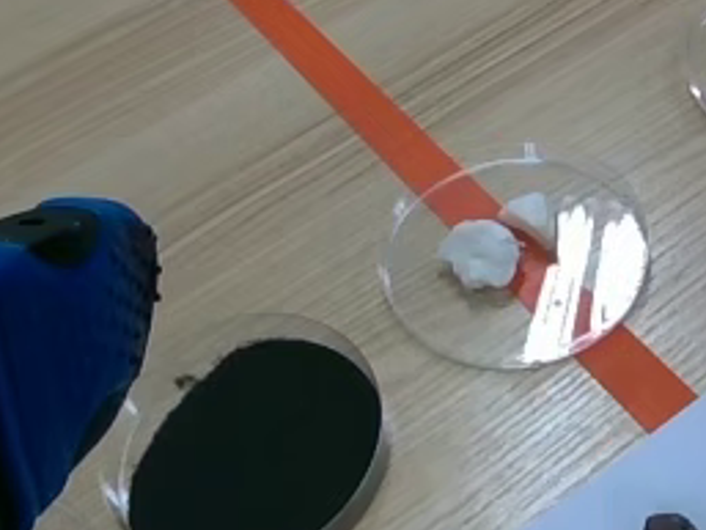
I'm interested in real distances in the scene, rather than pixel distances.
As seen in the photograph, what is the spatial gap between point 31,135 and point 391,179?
0.491 ft

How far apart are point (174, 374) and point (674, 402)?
155 mm

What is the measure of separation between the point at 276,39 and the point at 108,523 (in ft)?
0.669

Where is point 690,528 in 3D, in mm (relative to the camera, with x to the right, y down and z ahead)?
(88, 69, 274)

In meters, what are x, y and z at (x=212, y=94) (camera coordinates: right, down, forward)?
(-0.053, -0.066, 0.427)

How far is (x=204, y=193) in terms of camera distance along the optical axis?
396mm

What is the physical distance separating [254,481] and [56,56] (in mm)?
228

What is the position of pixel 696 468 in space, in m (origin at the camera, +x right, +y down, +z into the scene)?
(0.096, 0.057, 0.294)

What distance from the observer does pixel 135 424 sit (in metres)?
0.342

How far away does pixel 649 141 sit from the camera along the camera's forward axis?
0.366m

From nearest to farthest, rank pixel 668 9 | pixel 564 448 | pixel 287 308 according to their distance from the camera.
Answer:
pixel 564 448 < pixel 287 308 < pixel 668 9

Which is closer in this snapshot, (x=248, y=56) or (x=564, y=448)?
(x=564, y=448)

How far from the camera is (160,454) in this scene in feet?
1.089

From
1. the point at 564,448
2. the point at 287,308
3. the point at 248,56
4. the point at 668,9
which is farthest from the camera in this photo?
the point at 248,56

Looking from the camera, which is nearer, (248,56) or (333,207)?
(333,207)

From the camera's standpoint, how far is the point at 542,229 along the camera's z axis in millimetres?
339

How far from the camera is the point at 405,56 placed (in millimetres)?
418

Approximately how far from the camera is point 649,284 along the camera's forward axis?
33.1 centimetres

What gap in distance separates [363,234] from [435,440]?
0.082 meters

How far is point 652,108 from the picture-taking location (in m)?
0.375

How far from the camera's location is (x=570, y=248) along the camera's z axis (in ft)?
1.133

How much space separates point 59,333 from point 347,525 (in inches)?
8.74
